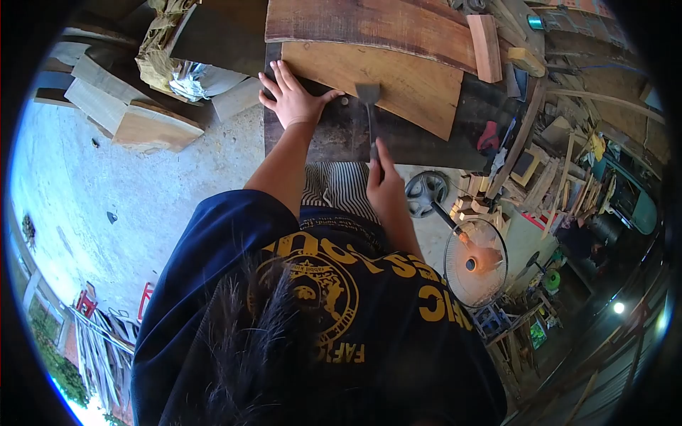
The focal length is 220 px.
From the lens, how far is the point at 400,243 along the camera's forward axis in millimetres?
359

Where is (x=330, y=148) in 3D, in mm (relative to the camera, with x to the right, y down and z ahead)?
(-28, -145, 473)

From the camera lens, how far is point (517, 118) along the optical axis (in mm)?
495

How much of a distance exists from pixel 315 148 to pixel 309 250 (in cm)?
33.7

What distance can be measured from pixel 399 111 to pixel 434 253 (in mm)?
1873

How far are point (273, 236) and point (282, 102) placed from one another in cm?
30.1

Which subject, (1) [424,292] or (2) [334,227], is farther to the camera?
(2) [334,227]

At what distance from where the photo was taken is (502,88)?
1.436 feet

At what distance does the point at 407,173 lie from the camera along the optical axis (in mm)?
1433

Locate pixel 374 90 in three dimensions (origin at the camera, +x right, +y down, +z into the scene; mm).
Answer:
(63, -248, 388)

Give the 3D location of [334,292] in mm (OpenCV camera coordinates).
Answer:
(-7, 59, 154)

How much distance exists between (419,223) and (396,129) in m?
1.398

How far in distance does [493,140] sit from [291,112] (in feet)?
1.775

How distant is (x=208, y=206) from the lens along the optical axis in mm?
222

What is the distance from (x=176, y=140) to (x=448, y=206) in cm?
200.2

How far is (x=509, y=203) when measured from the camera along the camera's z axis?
74.38 inches

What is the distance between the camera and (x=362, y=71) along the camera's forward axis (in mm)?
376

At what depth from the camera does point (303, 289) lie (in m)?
0.147

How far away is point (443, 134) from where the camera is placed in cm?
48.1
